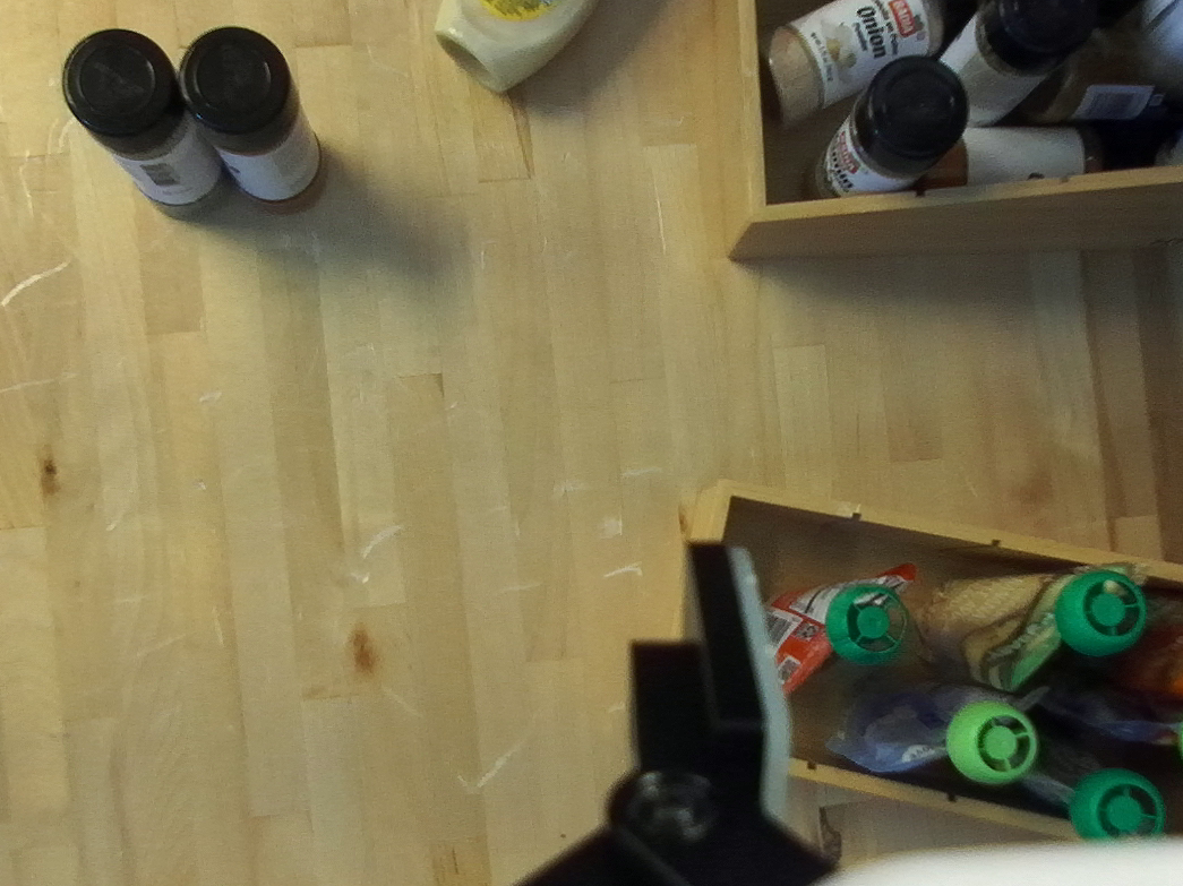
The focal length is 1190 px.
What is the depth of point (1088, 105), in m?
0.566
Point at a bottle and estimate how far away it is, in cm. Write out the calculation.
Pixel: (233, 71)
Endpoints: (203, 134), (298, 98)
Apparent size = √((298 - 203)² + (134 - 98)²) = 102 px
Real size ≈ 4.2 cm
Distance from the camera = focal length · real size / apparent size = 1190 · 4.2 / 102 = 49.0 cm
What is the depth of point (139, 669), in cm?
58.0
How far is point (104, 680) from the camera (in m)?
0.579
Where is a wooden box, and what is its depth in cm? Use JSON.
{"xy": [1147, 207], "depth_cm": 55.6}
